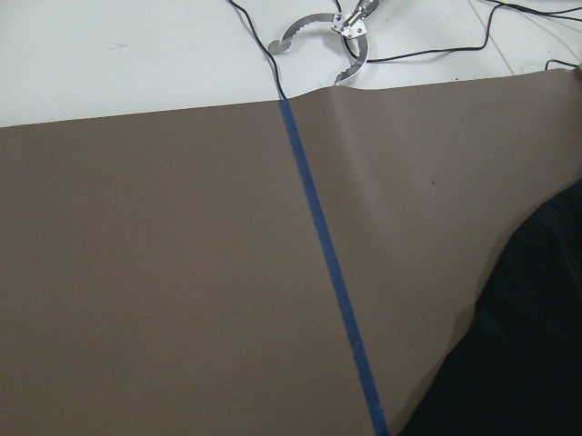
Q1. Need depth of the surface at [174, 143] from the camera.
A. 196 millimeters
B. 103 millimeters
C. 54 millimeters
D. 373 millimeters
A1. D.

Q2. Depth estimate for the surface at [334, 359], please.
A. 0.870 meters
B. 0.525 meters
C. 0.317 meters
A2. C.

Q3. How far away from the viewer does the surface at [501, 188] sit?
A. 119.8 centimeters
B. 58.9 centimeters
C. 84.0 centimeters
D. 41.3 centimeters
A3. D.

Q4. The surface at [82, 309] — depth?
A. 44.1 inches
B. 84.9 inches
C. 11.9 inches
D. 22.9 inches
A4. C.

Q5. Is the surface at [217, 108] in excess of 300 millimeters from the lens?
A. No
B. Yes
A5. B.

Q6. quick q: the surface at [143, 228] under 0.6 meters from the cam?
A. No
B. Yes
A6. B.

